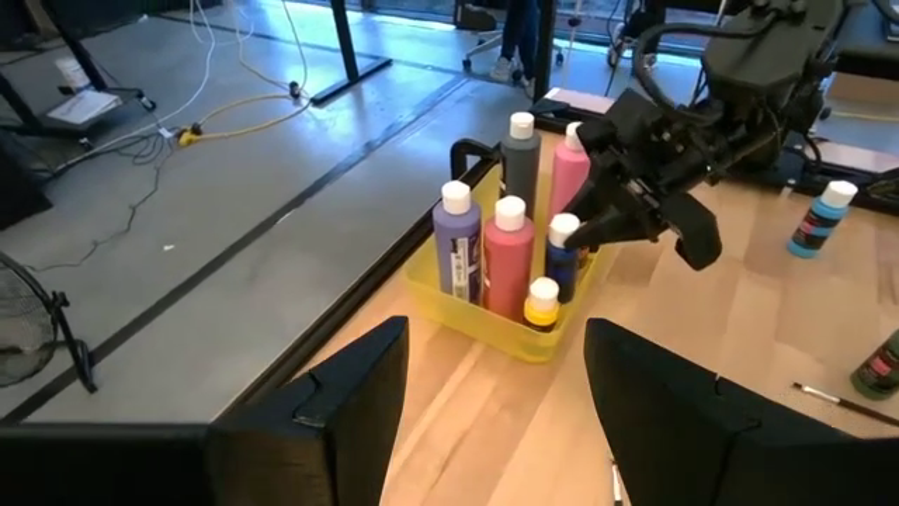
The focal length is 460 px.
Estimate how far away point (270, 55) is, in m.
3.464
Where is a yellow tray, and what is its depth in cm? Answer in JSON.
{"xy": [531, 345], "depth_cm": 46.0}
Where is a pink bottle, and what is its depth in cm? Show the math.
Position in the image: (510, 226)
Opposite edges: (485, 257), (531, 259)
Size in the image = sqrt((531 - 485)^2 + (259 - 257)^2) = 46 px
Actual size: about 4.5 cm
Distance = focal length * actual size / size in the image = 460 * 4.5 / 46 = 45.0 cm
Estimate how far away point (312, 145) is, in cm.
251.0
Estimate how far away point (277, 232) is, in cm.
199.5
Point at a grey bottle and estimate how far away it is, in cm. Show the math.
Position in the image: (520, 146)
Opposite edges: (502, 164), (539, 166)
Size in the image = sqrt((539 - 502)^2 + (166 - 164)^2) = 37 px
Actual size: about 4.5 cm
Distance = focal length * actual size / size in the image = 460 * 4.5 / 37 = 55.9 cm
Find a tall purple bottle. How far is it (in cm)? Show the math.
Position in the image: (457, 211)
Opposite edges: (437, 242), (479, 242)
Size in the image = 479 - 437 = 42 px
Actual size: about 4.3 cm
Distance = focal length * actual size / size in the image = 460 * 4.3 / 42 = 47.1 cm
